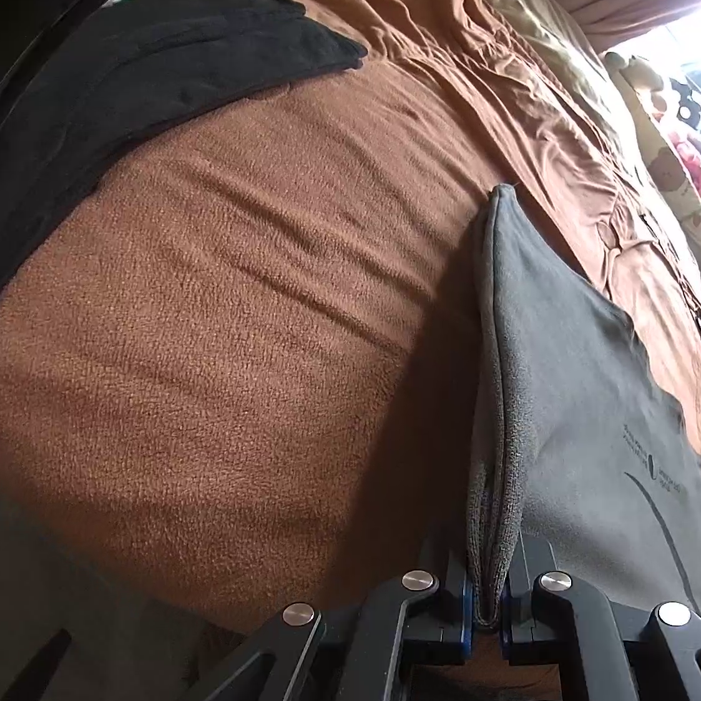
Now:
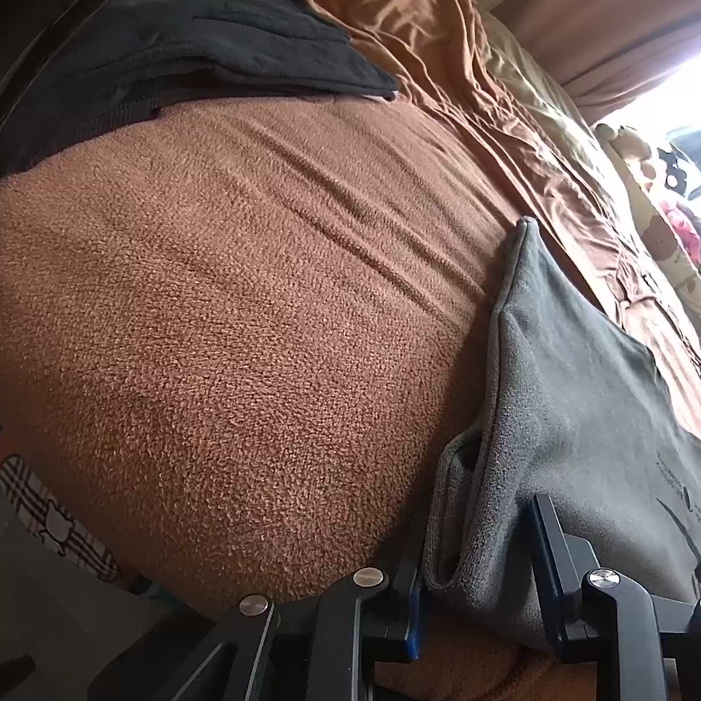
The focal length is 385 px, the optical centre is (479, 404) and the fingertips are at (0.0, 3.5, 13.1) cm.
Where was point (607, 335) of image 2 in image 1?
[581, 307]
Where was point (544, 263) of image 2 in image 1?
[516, 242]
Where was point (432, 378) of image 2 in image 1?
[376, 417]
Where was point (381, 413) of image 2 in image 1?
[330, 466]
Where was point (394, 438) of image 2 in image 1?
[341, 484]
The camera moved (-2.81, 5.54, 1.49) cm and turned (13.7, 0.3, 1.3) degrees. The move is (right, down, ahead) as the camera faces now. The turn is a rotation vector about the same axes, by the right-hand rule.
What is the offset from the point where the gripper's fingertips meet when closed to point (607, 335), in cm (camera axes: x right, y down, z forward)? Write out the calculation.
In image 1: (581, 307)
Lens distortion: small
With the camera's turn undone = (581, 307) rotated by (-13.7, -0.3, -1.3) degrees = (575, 399)
Disparity in y = 399 - 335 = 64 px
Pixels from centre = 399 - 404 = -5 px
Depth = (focal length · move down - pixels from centre · move ahead) / disparity = (385 · 5.54 - (-5) · 1.49) / 64 = (2132.9 - (-7.45)) / 64 = 2140.35 / 64 = 33.4 cm
Right of the camera ≈ 11.6 cm
Down from the camera ≈ -6.3 cm
From the fingertips = (right, down, depth) - fingertips = (11.6, -6.3, 33.4) - (0.0, 3.5, 13.1) = (11.6, -9.8, 20.3) cm
Between the fingers? no
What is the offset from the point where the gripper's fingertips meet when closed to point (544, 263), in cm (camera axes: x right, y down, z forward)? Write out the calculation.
In image 1: (516, 242)
Lens distortion: small
With the camera's turn undone = (516, 242) rotated by (-13.7, -0.3, -1.3) degrees = (509, 342)
Disparity in y = 342 - 263 = 79 px
Pixels from centre = 342 - 404 = -62 px
Depth = (focal length · move down - pixels from centre · move ahead) / disparity = (385 · 5.54 - (-62) · 1.49) / 79 = (2132.9 - (-92.38)) / 79 = 2225.28 / 79 = 28.2 cm
Right of the camera ≈ 5.0 cm
Down from the camera ≈ -10.9 cm
From the fingertips = (right, down, depth) - fingertips = (5.0, -10.9, 28.2) - (0.0, 3.5, 13.1) = (5.0, -14.4, 15.1) cm
Between the fingers? no
